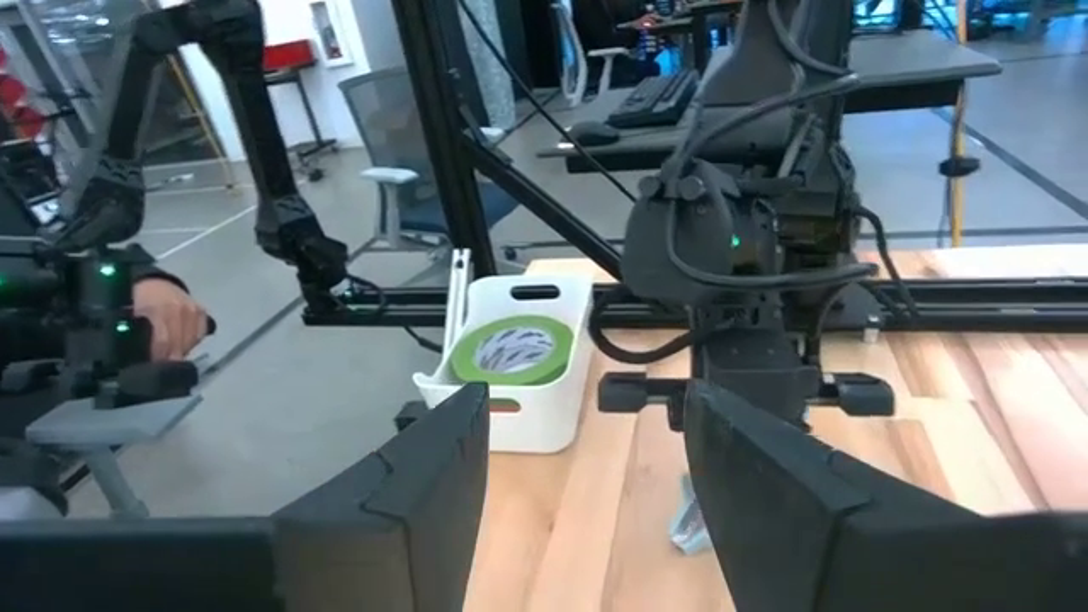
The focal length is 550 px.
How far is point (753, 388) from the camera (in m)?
0.296
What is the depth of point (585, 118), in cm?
127.1
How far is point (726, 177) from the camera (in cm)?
30.3
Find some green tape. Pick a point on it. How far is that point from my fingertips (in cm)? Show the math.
Where the fingertips would meet: at (593, 403), depth ≈ 10.9 cm
Green tape: at (512, 354), depth ≈ 55.2 cm
Ahead = object depth − fingertip depth = 55.2 − 10.9 = 44.3 cm
Right of the fingertips ≈ -3.7 cm
Down from the fingertips ≈ 2.6 cm
Straight-line distance = √(ahead² + right² + down²) = √(44.3² + (-3.7)² + 2.6²) = 44.5 cm
